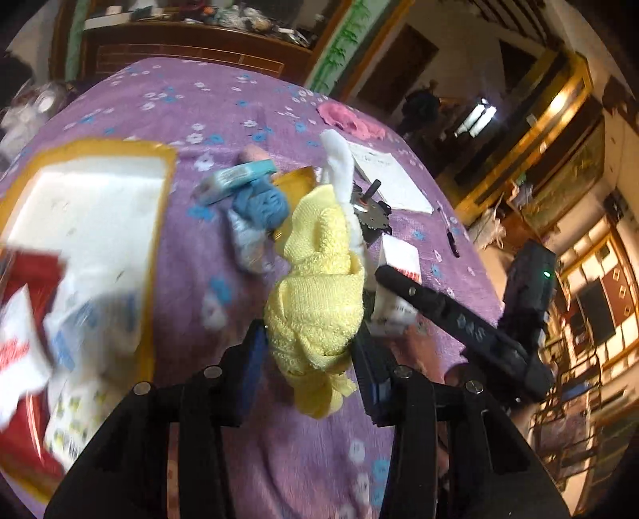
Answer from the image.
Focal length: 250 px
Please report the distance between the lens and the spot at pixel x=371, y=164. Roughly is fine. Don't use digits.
Forty-five centimetres.
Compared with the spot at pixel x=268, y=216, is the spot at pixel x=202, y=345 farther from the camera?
No.
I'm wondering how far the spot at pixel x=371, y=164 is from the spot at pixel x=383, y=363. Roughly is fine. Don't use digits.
Forty-four centimetres.
